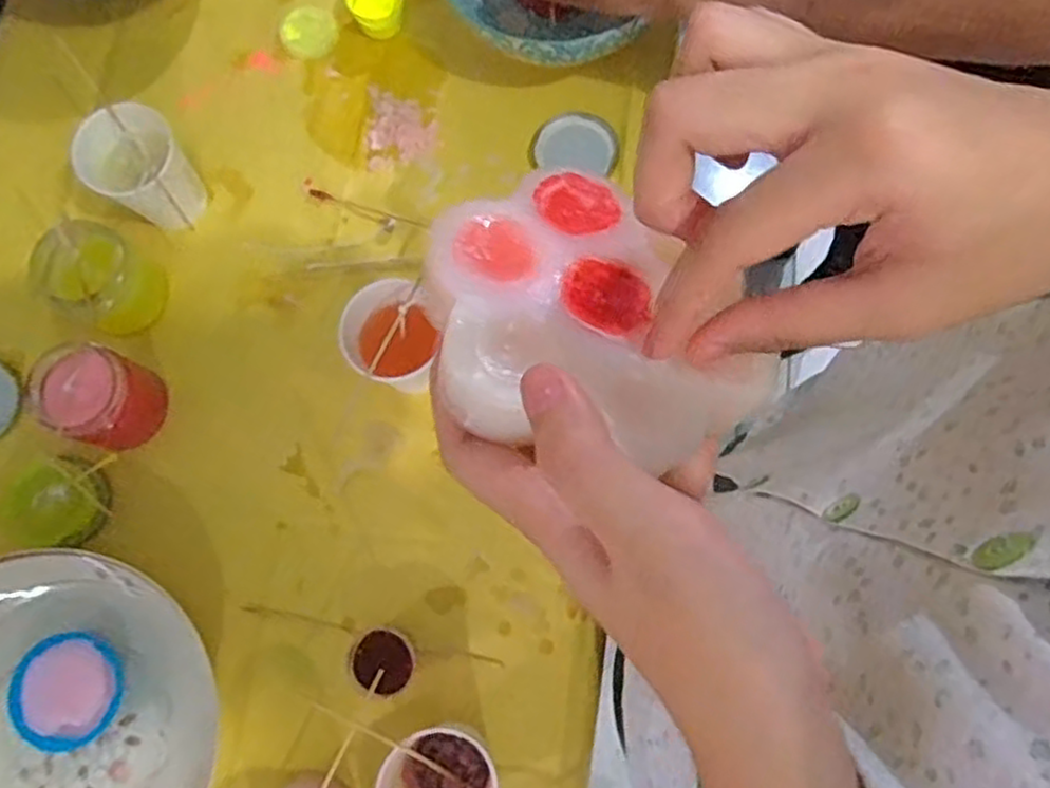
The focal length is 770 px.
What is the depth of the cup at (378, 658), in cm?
54.1
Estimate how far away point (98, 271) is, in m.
0.558
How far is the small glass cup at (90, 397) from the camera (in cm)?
56.9
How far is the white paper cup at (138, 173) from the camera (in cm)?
60.4
